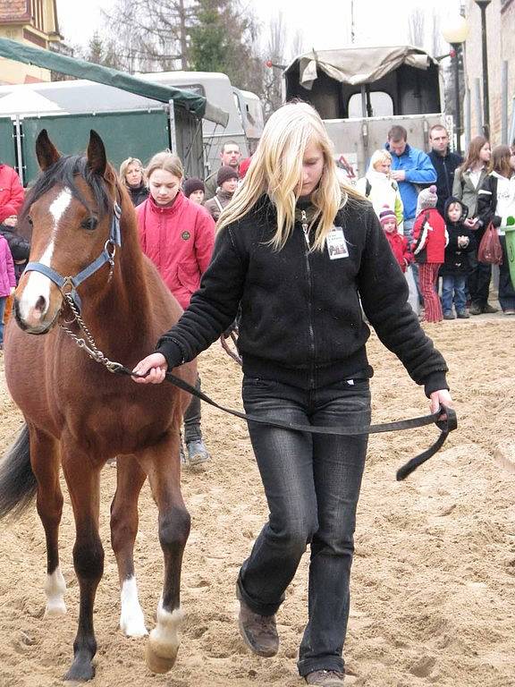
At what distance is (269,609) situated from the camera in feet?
12.0

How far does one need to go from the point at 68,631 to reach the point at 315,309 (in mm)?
1986

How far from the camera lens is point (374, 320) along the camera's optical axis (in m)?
3.59

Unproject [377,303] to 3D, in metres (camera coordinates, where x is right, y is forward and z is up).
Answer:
(0.42, 3.55, 0.14)

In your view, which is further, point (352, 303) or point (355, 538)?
point (355, 538)

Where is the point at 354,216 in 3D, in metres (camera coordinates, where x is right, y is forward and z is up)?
(0.33, 3.50, 0.44)

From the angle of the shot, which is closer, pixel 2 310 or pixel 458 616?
pixel 458 616

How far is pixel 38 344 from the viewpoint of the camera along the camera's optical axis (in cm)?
461

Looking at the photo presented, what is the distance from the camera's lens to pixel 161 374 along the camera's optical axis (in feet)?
11.2

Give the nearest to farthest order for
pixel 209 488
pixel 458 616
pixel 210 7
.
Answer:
pixel 458 616 → pixel 209 488 → pixel 210 7

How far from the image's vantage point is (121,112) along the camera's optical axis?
1485 cm

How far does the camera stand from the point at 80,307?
11.6 ft

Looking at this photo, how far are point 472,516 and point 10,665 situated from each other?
8.69 ft

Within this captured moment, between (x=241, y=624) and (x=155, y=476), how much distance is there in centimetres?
66

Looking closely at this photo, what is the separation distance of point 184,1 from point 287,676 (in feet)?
133

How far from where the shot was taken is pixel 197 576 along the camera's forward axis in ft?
16.1

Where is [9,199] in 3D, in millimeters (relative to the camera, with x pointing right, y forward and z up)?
(-2750, 11281, 1600)

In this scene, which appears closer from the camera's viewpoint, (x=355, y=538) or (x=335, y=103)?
(x=355, y=538)

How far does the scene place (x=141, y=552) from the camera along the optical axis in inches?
209

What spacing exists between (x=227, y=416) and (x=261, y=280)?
5159 mm

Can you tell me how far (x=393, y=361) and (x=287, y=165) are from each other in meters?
7.02

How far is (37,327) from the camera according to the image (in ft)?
10.1

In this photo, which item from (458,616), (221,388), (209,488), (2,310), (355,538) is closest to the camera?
(458,616)
